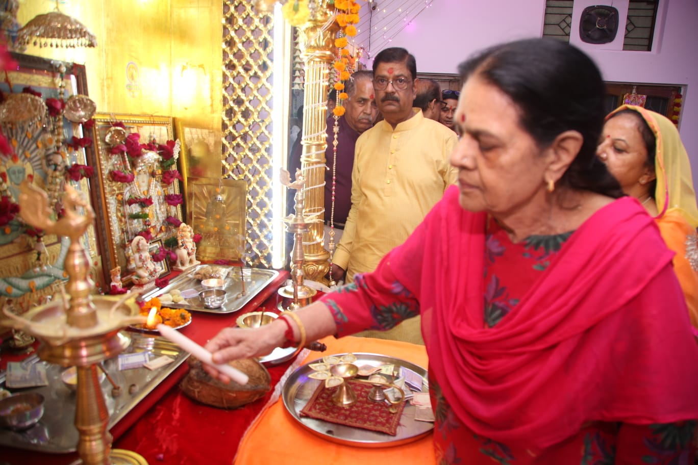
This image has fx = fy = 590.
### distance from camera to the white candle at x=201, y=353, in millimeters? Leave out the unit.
973

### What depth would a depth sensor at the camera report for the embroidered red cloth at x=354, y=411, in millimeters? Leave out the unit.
1281

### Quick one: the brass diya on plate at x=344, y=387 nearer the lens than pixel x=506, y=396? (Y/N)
N

